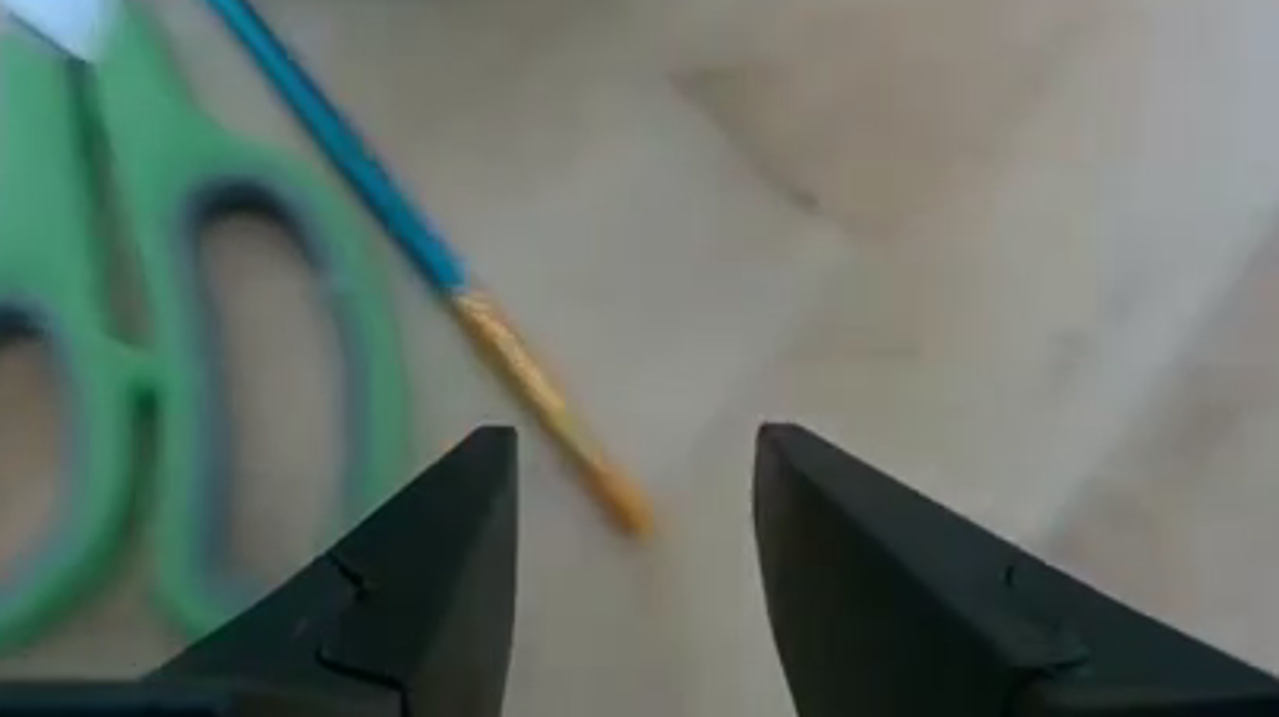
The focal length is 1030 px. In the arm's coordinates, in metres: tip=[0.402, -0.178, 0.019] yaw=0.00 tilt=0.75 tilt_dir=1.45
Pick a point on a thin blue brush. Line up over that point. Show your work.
Thin blue brush: pixel (311, 121)
Spot straight below the gripper: (596, 517)
Error right in the image: about -0.044 m
Error up in the image: about 0.060 m
Image right, in the arm's axes = (cos(yaw), sin(yaw)) = (cos(0.00), sin(0.00)) = (1.000, 0.000)
Image up, in the arm's axes = (-sin(yaw), cos(yaw)) = (0.000, 1.000)
Move = error right * image right + error up * image up = -0.044 * (1.000, 0.000) + 0.060 * (0.000, 1.000) = (-0.044, 0.060) m
Target = tip + move = (0.402, -0.178) + (-0.044, 0.060) = (0.358, -0.118) m
Distance to move = sqrt((-0.044)^2 + 0.060^2) = 0.074 m
Lined up before the move (within 0.02 m)? 0.074 >= 0.02, so no
